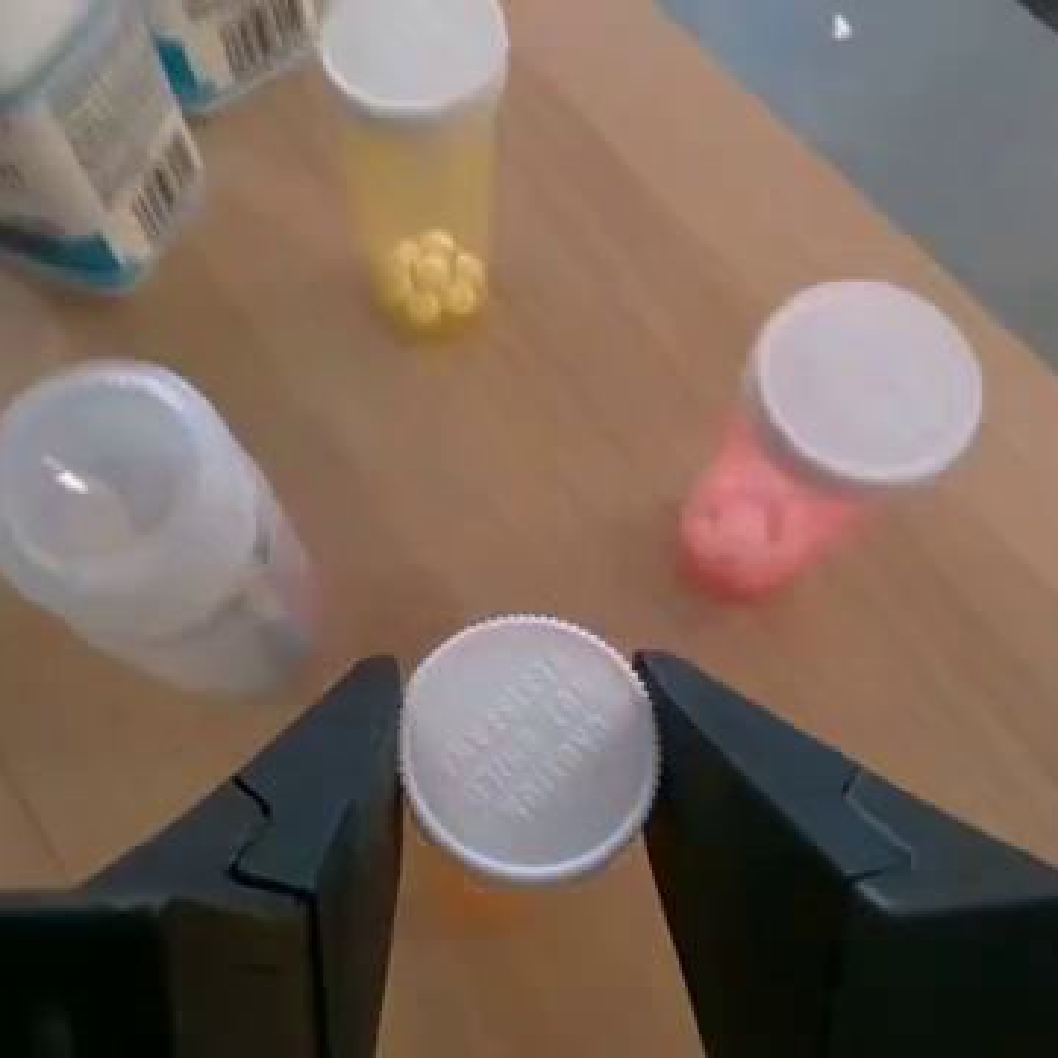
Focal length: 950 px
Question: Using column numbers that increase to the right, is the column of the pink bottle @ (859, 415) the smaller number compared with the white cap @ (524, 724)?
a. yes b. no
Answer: b

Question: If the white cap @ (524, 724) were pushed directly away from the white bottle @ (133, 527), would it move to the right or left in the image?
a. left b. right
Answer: b

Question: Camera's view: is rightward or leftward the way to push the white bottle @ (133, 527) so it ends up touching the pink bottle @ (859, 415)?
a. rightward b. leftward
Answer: a

